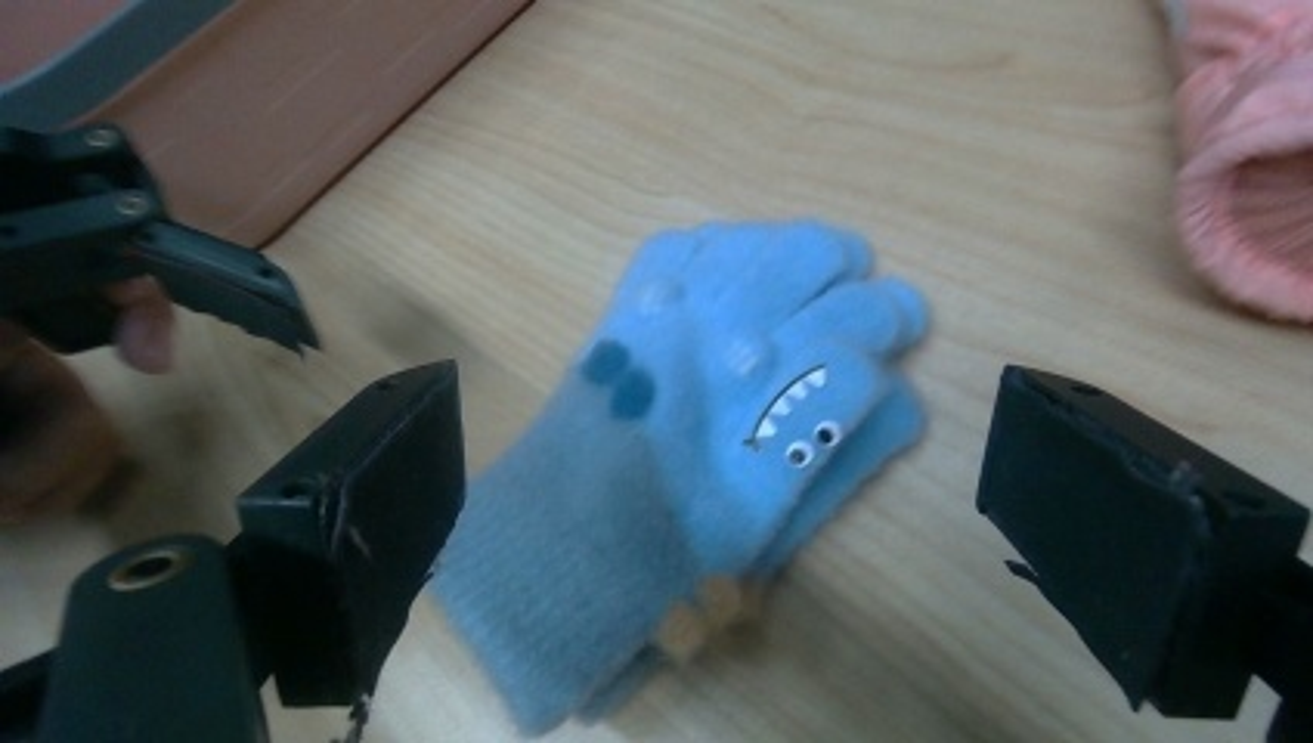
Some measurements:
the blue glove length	6 inches.
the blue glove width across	3 inches.
